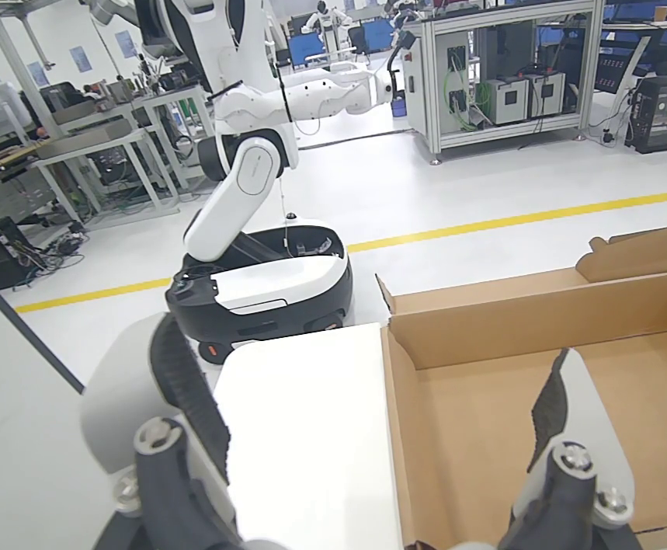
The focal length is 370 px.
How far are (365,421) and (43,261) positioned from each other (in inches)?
144.57

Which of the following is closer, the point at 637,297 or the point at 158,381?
the point at 158,381

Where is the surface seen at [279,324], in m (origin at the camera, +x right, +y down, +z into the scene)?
(-0.199, 0.184, 1.398)

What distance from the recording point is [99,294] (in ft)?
8.331

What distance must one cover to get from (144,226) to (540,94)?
3374mm

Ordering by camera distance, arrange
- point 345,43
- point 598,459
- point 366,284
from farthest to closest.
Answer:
point 345,43
point 366,284
point 598,459

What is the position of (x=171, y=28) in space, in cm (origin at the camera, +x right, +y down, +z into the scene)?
(-41.2, -62.7, 104.7)

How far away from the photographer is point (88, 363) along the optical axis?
192.7 centimetres

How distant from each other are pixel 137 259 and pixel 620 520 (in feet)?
10.383

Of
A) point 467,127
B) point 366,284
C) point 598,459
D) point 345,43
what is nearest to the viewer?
point 598,459

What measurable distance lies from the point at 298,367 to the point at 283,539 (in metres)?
0.198

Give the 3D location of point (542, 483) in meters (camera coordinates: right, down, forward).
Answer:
(0.045, 0.045, 0.071)

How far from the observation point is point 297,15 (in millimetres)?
5041

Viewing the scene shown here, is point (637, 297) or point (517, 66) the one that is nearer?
point (637, 297)

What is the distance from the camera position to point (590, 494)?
0.212 feet

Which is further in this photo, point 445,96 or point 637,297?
point 445,96

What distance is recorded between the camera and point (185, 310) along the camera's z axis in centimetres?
139.7

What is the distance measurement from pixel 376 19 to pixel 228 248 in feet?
15.339

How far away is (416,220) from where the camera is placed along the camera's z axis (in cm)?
233.5

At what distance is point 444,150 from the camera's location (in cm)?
328.2

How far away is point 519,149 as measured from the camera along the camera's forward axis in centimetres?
294.4

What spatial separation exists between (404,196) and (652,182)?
1.513 meters

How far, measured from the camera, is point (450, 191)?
2576mm
